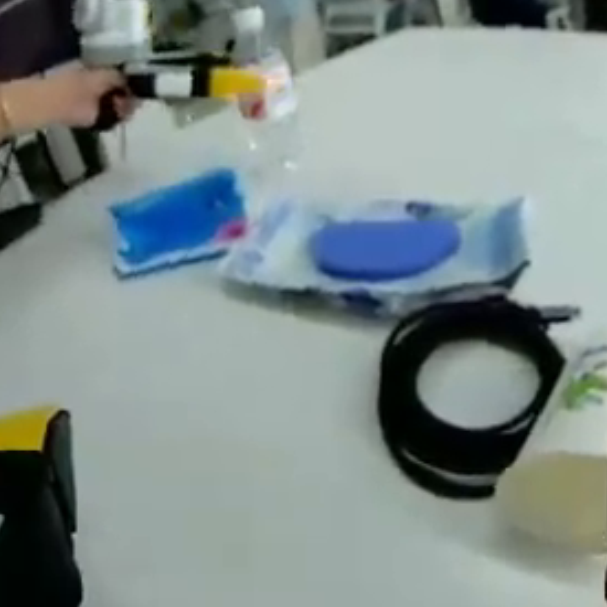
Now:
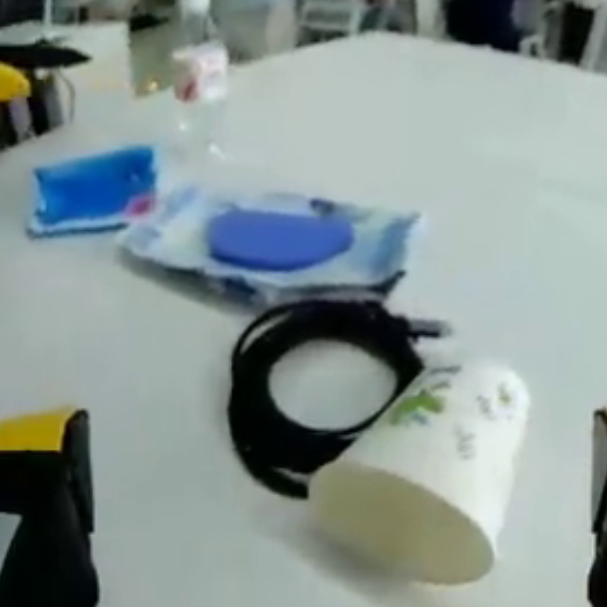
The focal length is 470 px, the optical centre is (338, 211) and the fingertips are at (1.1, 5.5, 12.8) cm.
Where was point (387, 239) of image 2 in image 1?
[497, 232]
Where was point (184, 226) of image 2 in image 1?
[284, 246]
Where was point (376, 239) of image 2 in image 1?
[485, 234]
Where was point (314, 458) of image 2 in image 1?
[482, 457]
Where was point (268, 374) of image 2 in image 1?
[414, 382]
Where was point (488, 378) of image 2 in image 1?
out of view
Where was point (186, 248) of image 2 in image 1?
[293, 267]
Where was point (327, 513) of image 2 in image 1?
[519, 508]
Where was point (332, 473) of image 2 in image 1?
[522, 466]
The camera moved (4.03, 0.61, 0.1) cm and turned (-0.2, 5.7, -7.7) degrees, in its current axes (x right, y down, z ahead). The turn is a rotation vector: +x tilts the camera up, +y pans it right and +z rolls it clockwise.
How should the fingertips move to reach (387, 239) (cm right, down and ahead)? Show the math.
Match in image 1: (497, 232)
Lens distortion: too large to triangulate
Depth by eye: about 31.4 cm
Right of the camera = (x - centre x) * depth / focal length = (387 - 338) * 31.4 / 470 = 3.3 cm
Down from the camera = (y - centre y) * depth / focal length = (239 - 211) * 31.4 / 470 = 1.9 cm
Offset = (right, down, depth) - fingertips = (3.3, 1.9, 31.4) - (1.1, 5.5, 12.8) = (2.2, -3.6, 18.6) cm
Would the fingertips close on that exact spot? no
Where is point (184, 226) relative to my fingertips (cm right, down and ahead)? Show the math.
Match in image 1: (284, 246)
Lens distortion: too large to triangulate
Depth by eye: about 35.1 cm
Right of the camera: about -12.0 cm
Down from the camera: about 1.1 cm
Offset = (right, down, depth) - fingertips = (-12.0, 1.1, 35.1) - (1.1, 5.5, 12.8) = (-13.1, -4.4, 22.3) cm
Would the fingertips close on that exact spot? no
